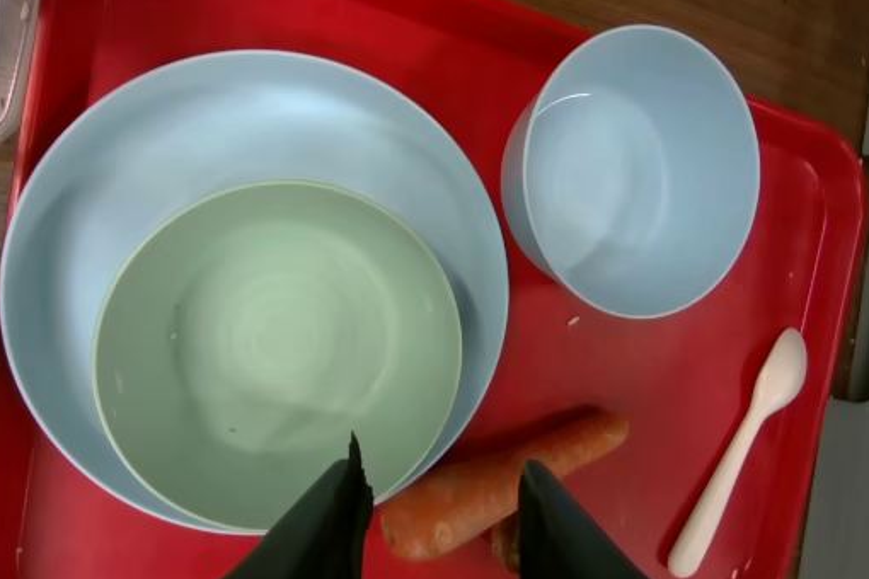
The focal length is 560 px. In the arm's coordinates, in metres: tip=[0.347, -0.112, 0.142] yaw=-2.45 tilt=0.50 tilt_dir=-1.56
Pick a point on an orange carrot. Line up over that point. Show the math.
Orange carrot: pixel (448, 506)
Where the gripper would land: (329, 345)
Gap right in the picture ≈ 0.045 m
Gap up in the picture ≈ -0.066 m
Picture right, in the arm's axes = (cos(yaw), sin(yaw)) = (cos(-2.45), sin(-2.45)) = (-0.770, -0.638)
Picture up, in the arm's axes = (-sin(yaw), cos(yaw)) = (0.638, -0.770)
Move = gap right × picture right + gap up × picture up = 0.045 × (-0.770, -0.638) + (-0.066) × (0.638, -0.770) = (-0.077, 0.022) m
Target = tip + move = (0.347, -0.112) + (-0.077, 0.022) = (0.270, -0.090) m
Distance to move = √((-0.077)² + 0.022²) = 0.080 m
Lined up before the move (within 0.02 m)? 0.080 ≥ 0.02, so no
